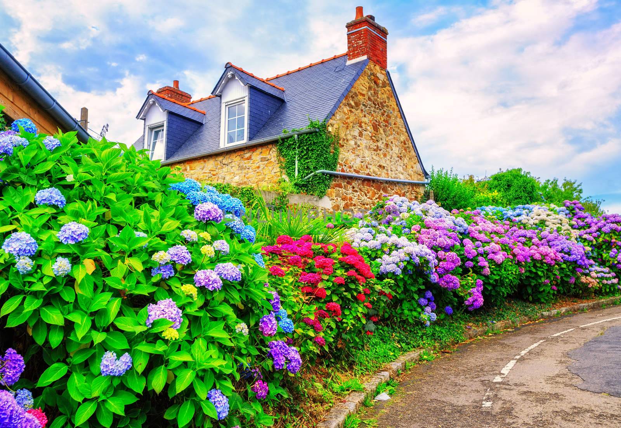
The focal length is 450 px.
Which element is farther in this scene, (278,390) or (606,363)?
(606,363)

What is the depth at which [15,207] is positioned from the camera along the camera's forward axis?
2584 millimetres

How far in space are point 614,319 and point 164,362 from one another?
375 inches

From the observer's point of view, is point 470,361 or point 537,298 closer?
point 470,361

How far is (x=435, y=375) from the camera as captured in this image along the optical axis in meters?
5.48

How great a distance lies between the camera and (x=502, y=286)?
860 centimetres

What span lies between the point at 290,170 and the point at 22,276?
36.3ft

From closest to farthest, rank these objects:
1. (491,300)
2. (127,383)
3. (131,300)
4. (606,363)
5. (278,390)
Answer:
(127,383) → (131,300) → (278,390) → (606,363) → (491,300)

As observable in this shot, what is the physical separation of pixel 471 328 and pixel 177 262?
6539 mm

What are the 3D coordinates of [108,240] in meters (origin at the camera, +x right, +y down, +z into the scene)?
(-1.13, 0.15, 2.54)

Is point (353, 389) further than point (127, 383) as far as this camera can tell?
Yes

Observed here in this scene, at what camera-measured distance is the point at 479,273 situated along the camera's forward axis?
805 centimetres

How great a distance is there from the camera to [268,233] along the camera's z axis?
5.77 meters

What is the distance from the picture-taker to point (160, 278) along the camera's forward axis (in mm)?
2529

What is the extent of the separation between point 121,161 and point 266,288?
4.39ft

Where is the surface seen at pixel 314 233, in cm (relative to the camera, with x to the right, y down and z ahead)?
(5, 26, 607)

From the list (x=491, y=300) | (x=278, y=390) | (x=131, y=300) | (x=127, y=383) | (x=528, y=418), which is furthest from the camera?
(x=491, y=300)

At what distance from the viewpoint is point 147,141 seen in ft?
57.7

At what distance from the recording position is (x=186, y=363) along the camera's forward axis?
233 cm

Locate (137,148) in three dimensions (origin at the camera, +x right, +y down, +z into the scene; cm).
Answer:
(-797, -301, 2086)

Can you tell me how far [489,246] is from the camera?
8234mm

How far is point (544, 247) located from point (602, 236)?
3.76 metres

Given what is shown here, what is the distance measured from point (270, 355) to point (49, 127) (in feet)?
20.3
